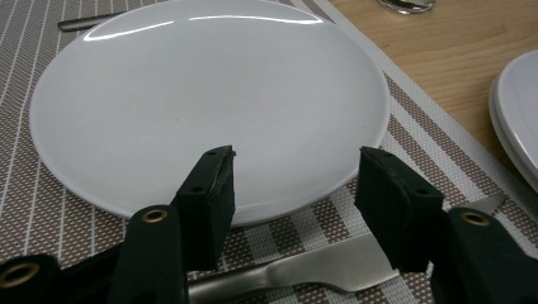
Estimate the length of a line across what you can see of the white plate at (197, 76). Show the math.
Actual span: about 20.4 cm
Edge pixels: (31, 112), (388, 112)
Apparent span = 388 - 31 = 357 px
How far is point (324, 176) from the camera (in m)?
0.153
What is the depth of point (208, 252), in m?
0.073
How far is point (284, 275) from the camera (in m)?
0.121
